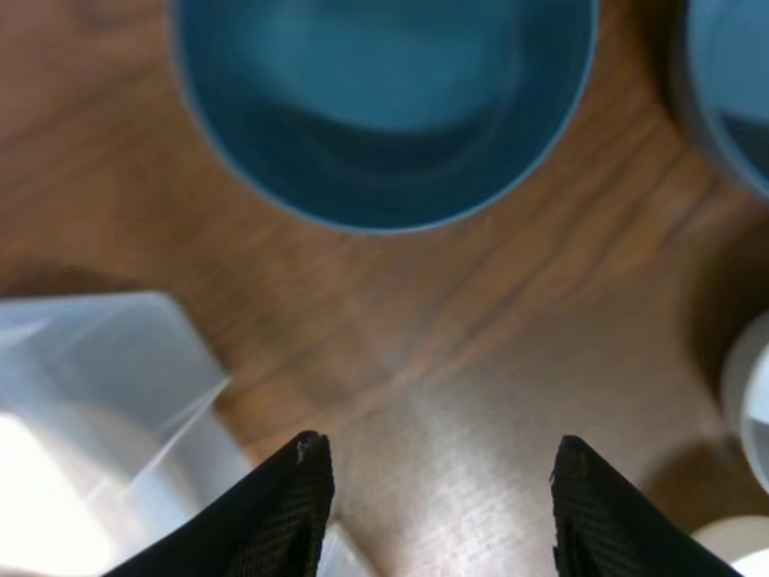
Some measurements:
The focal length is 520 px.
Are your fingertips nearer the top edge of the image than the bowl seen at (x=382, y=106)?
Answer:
No.
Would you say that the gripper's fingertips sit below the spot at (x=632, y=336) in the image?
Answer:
Yes.
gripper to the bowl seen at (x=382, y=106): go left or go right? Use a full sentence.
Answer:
Horizontally, the bowl seen at (x=382, y=106) is offset from the gripper to the left.
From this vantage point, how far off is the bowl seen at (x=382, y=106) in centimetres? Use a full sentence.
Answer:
The bowl seen at (x=382, y=106) lies at roughly 26.4cm from the camera.
